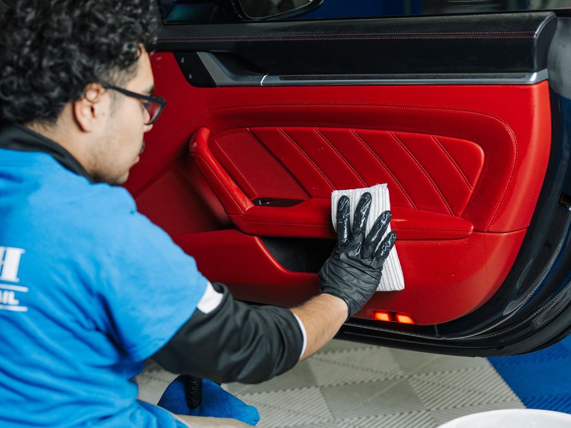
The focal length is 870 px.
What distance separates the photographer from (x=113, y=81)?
1196 millimetres

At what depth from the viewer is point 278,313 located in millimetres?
1307

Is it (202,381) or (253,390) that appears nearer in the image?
(202,381)

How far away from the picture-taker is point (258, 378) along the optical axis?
49.2 inches

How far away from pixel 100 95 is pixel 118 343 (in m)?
0.34

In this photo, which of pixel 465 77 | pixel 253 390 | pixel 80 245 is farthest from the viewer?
pixel 253 390

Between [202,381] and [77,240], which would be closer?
[77,240]

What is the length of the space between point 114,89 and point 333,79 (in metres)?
0.55

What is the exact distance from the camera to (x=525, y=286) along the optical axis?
169 centimetres

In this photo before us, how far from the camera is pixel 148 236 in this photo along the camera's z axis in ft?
3.68

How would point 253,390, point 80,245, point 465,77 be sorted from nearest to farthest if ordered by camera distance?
point 80,245, point 465,77, point 253,390

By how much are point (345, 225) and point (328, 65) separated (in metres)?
0.30

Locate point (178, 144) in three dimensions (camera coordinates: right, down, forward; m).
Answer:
(-0.23, -0.15, 1.84)

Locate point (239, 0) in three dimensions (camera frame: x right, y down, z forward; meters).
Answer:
(-0.10, -0.44, 1.80)

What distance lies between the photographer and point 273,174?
70.5 inches

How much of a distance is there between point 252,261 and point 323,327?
451mm

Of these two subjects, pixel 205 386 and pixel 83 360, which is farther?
pixel 205 386

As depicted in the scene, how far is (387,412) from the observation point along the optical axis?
7.30ft

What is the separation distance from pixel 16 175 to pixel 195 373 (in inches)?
13.9

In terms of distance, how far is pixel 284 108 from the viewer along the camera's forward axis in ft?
5.57

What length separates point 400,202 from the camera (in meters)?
1.67

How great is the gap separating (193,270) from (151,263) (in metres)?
0.07

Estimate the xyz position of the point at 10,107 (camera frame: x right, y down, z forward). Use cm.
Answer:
(-37, -14, 116)
